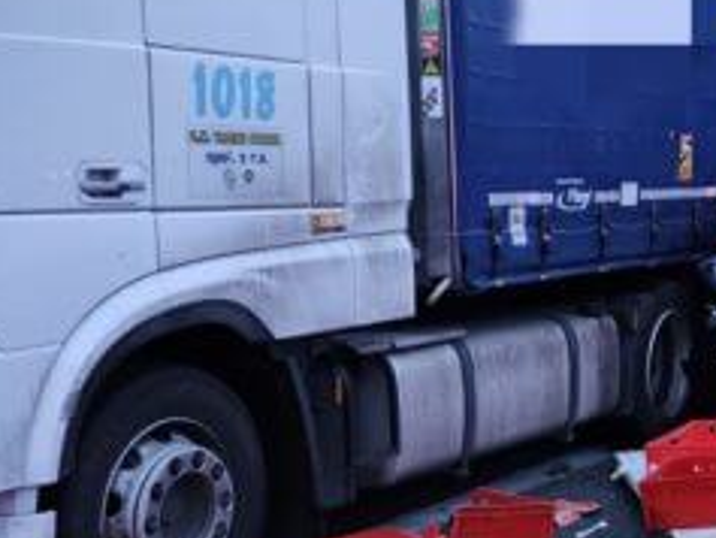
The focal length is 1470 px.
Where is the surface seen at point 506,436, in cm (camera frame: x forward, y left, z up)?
(628, -63, -72)

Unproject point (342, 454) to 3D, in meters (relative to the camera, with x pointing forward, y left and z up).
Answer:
(5.34, 0.05, -0.67)

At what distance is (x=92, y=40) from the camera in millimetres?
4294

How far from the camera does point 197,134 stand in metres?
4.62

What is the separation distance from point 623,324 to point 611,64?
1.33m

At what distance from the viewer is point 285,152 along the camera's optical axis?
495 centimetres

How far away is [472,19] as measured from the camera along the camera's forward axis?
588 cm

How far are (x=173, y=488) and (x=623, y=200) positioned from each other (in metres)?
3.16

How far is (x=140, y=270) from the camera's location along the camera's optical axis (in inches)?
174

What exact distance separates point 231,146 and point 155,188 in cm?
36

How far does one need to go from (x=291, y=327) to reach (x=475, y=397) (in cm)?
123

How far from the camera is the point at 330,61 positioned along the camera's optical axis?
512 cm

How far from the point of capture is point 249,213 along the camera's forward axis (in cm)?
481

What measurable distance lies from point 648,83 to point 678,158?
0.50m

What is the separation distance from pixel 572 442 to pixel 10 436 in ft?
14.5

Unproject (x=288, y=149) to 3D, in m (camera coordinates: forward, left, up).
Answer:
(4.96, 0.22, 0.39)

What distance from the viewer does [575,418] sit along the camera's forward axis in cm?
687

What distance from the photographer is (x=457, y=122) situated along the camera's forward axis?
19.0 ft
